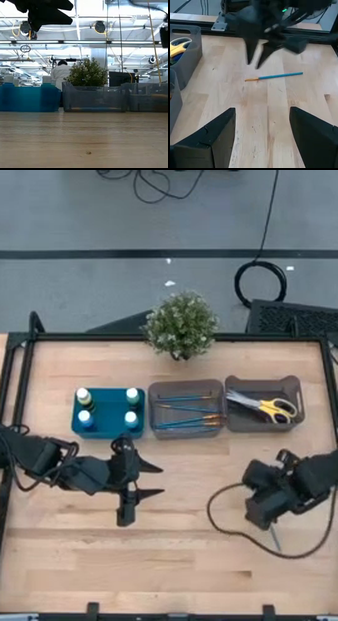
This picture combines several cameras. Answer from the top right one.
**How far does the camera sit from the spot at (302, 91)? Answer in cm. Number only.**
38.3

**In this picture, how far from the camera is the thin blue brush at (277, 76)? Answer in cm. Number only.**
41.4

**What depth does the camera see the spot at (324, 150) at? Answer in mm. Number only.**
66

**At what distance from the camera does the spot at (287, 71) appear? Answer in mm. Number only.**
435

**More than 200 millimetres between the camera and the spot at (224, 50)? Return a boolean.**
true

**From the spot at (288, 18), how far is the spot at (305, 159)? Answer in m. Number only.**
0.237

